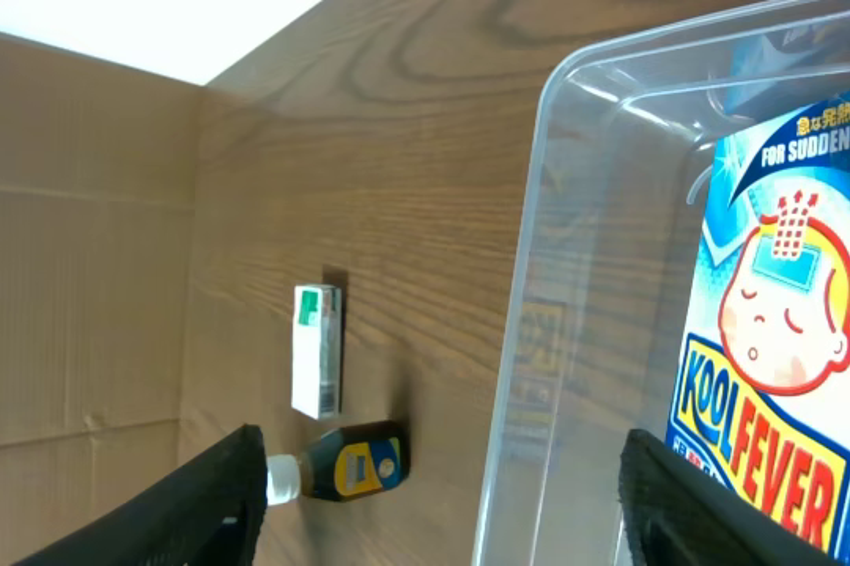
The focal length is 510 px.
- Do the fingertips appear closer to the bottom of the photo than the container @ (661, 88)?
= Yep.
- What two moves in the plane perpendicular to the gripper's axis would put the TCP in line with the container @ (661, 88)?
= Right by 7.8 cm; up by 5.8 cm.
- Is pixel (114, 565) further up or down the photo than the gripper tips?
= Down.
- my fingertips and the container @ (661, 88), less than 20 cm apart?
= Yep.
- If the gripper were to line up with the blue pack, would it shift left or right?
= right
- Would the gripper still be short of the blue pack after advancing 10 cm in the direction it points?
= Nope.
